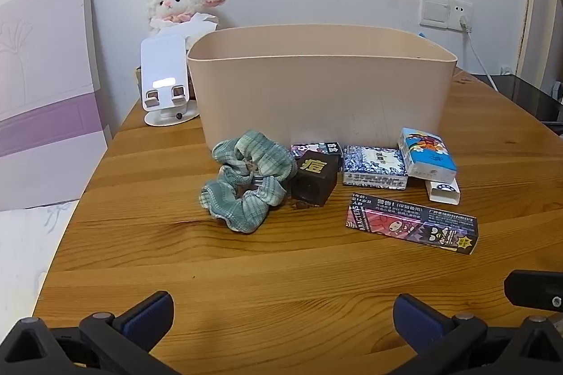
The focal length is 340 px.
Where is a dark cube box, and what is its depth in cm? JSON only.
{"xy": [313, 177], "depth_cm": 29.3}
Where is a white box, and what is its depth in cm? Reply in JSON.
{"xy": [444, 190], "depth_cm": 29.9}
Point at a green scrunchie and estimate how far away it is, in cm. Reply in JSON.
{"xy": [242, 185], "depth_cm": 30.1}
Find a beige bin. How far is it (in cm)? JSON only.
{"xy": [325, 89], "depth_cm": 30.8}
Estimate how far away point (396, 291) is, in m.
0.233
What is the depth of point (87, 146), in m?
0.677
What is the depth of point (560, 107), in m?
0.658
